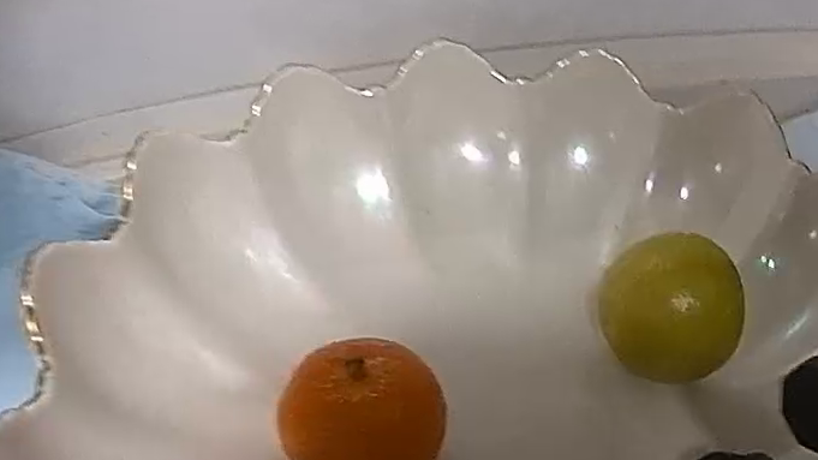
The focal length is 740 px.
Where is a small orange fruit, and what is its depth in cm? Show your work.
Pixel: (359, 413)
Opposite edges: (276, 420), (445, 420)
Apparent size = 445 - 276 = 169 px
True size: about 4.6 cm
Distance = focal length * true size / apparent size = 740 * 4.6 / 169 = 20.1 cm
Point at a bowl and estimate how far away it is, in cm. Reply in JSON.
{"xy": [453, 207], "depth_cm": 27.6}
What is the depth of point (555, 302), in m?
0.257
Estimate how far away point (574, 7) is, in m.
0.293
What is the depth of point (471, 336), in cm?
25.0
